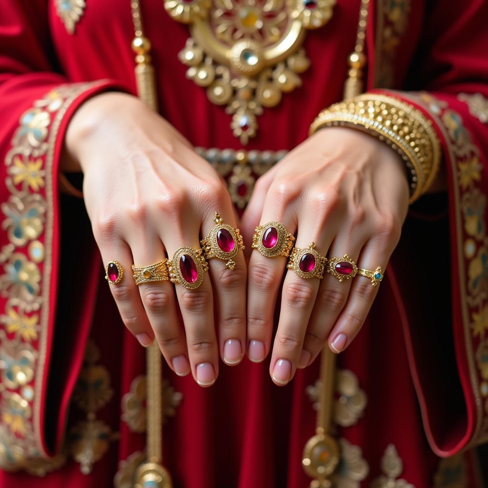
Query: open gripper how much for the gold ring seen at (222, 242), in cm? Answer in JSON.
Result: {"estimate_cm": 2.2}
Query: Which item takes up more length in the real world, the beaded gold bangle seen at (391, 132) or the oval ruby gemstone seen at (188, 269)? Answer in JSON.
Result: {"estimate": "beaded gold bangle"}
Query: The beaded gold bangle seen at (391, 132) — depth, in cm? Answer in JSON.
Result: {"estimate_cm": 45.4}
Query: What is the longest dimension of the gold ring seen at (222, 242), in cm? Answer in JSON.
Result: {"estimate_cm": 3.1}
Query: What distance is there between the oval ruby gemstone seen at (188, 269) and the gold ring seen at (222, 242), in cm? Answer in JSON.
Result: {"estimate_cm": 2.3}
